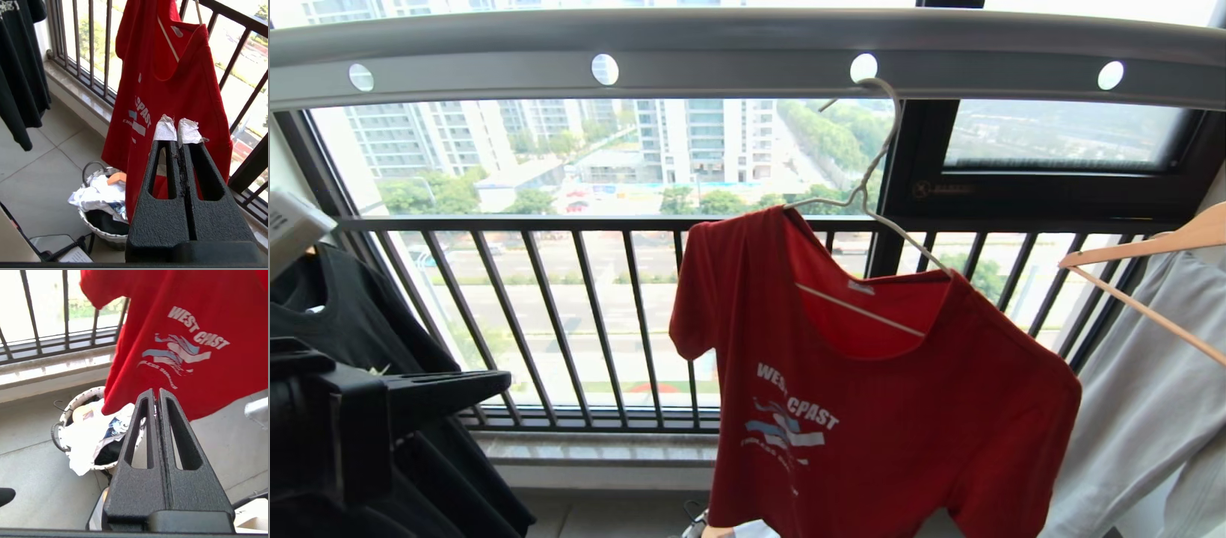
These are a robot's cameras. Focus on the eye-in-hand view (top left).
### What distance separates the spot at 2,32 from the camera?
A. 35.3 centimetres B. 72.0 centimetres C. 146.9 centimetres
B. 72.0 centimetres

### Is it the case that the spot at 23,16 is closer to the camera than the spot at 33,75?
A. No B. Yes
B. Yes

### Along the viewing direction, how far away is the spot at 0,22?
A. 561.3 centimetres B. 70.7 centimetres C. 281.4 centimetres D. 141.1 centimetres
B. 70.7 centimetres

